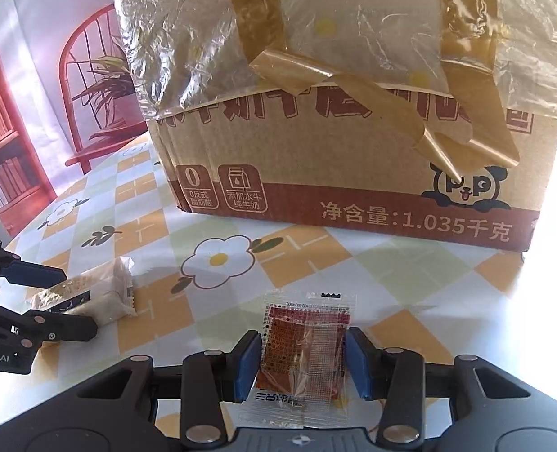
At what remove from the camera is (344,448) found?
0.049 m

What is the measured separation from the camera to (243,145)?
0.732ft

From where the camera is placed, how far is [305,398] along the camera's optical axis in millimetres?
124

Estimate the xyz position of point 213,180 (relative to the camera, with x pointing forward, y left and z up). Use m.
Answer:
(0.255, 0.050, 0.035)

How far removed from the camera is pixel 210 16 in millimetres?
171

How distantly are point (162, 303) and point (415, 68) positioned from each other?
209 millimetres

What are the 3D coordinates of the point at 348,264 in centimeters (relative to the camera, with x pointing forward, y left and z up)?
(21.0, -4.5, -2.4)

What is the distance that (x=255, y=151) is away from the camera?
0.732 ft

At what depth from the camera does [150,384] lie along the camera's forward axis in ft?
0.255

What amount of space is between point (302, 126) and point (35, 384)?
252 millimetres

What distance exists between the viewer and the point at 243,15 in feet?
0.536

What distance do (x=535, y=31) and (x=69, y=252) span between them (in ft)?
1.333

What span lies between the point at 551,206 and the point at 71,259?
0.442 metres

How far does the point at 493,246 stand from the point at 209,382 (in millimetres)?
194

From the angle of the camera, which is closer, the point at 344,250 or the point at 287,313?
the point at 287,313

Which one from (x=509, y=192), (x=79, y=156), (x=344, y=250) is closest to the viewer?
(x=509, y=192)

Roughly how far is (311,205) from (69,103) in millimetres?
771

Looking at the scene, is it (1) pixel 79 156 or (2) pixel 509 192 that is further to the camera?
(1) pixel 79 156

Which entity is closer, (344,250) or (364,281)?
(364,281)

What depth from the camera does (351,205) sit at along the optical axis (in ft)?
0.712

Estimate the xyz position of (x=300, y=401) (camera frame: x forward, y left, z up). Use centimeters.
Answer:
(12.4, -0.8, -7.2)

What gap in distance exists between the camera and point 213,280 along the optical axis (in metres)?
0.223

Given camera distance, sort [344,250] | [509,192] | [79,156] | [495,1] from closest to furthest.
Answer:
[495,1] < [509,192] < [344,250] < [79,156]
